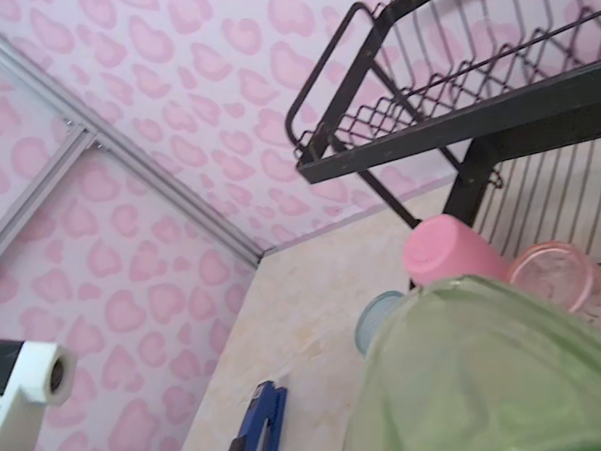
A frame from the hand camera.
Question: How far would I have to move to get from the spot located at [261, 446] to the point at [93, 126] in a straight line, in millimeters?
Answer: 597 millimetres

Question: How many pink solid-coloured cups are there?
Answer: Just one

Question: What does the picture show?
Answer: A tilted view of a black wire rack with a few cups, a translucent green object up close, a blue item and walls covered in pink hearts.

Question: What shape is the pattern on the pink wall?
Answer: The pattern is made of hearts.

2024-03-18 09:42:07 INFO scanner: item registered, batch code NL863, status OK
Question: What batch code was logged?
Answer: NL863

